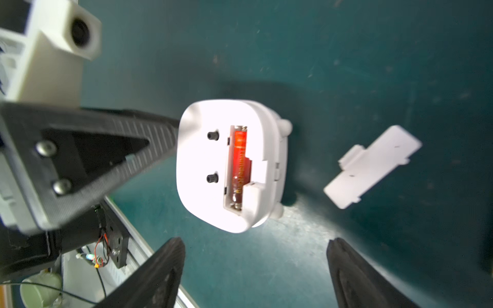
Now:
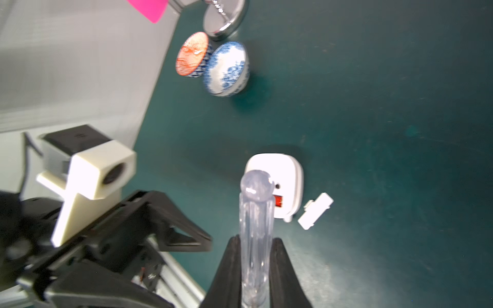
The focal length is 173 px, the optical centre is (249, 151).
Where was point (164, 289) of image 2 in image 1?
[133, 266]
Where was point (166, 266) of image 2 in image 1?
[132, 241]
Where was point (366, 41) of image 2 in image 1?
out of view
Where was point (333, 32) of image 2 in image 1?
out of view
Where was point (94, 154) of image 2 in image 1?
moved
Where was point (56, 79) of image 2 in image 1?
out of view
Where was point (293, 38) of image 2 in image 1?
out of view
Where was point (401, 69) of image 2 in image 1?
out of view
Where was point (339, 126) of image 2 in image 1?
out of view
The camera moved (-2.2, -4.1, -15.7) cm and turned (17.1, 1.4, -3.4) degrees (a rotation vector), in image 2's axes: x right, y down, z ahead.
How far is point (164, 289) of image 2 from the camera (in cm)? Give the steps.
Match in image 1: (133, 266)
Lens distortion: small, but non-square pixels can throw off triangulation
Estimated depth ~ 36.8 cm
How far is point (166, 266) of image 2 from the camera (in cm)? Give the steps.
Match in image 1: (132, 241)
Lens distortion: small, but non-square pixels can throw off triangulation
Estimated depth ~ 38.7 cm
